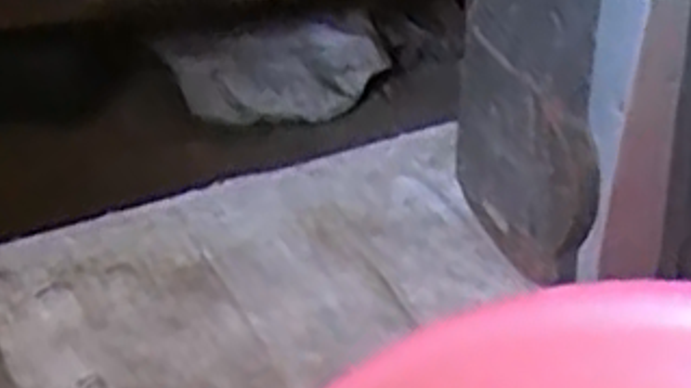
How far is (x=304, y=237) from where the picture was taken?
3.123 ft

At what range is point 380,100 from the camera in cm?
237.8

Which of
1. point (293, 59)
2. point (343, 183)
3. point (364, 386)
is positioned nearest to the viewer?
point (364, 386)

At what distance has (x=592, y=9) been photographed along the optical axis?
754 mm

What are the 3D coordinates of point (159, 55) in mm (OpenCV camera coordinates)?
(-324, -241, 2173)

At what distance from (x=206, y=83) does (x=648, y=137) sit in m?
1.480

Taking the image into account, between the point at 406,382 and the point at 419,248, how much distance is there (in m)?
0.254

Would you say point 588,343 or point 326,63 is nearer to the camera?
point 588,343

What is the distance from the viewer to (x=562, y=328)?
688mm

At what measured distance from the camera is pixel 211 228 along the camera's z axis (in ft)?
3.185

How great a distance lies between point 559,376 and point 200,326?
289 millimetres

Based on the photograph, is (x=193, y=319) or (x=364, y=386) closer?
(x=364, y=386)

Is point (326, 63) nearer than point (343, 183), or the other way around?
point (343, 183)

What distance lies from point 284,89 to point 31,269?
134.3 cm

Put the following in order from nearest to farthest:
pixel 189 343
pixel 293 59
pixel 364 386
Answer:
pixel 364 386 < pixel 189 343 < pixel 293 59

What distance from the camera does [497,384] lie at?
2.252 ft

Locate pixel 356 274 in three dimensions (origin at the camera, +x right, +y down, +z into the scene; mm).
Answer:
(8, 57, 903)

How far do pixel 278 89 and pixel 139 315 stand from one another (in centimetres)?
137.5

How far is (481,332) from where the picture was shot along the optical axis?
68.5 centimetres

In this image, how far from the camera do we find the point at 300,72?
2.267 meters

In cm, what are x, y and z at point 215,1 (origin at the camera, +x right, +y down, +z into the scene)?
(-22.4, -33.2, 214.6)

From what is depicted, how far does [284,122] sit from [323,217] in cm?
132.7

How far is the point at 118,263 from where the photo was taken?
928 mm
